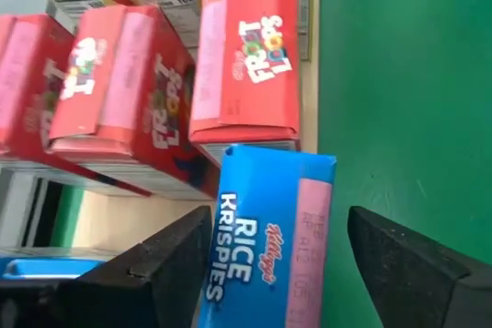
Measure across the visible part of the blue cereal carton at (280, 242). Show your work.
Actual size ≈ 3.5 cm
Opposite edges: (213, 235), (326, 247)
Size in the image = sqrt((326 - 213)^2 + (247 - 235)^2) = 114 px
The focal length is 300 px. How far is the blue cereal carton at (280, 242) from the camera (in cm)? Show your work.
Depth = focal length * actual size / size in the image = 300 * 3.5 / 114 = 9.2 cm
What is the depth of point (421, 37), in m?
0.284
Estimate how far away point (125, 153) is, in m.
0.117
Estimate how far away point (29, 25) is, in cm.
14.1
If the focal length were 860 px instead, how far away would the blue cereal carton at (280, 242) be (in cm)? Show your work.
Depth = focal length * actual size / size in the image = 860 * 3.5 / 114 = 26.4 cm
